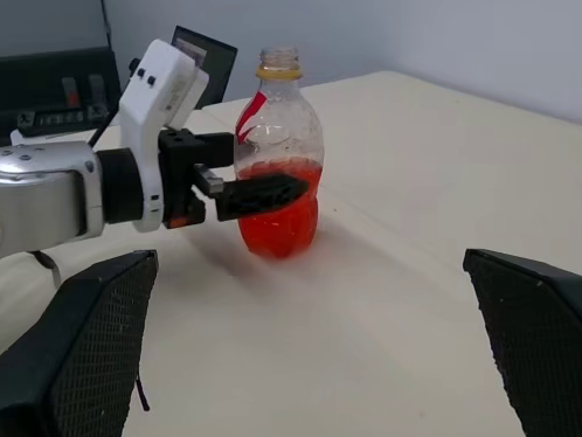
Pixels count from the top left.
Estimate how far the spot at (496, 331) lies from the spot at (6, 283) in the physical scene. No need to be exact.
Around 36 cm, point to point.
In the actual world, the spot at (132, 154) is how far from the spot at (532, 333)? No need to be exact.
26 cm
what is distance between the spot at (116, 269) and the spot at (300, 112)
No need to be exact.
It's about 24 cm.
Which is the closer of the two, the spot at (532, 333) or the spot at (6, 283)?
The spot at (532, 333).
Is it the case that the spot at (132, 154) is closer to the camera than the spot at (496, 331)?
Nope
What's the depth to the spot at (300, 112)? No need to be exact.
31 cm, roughly.
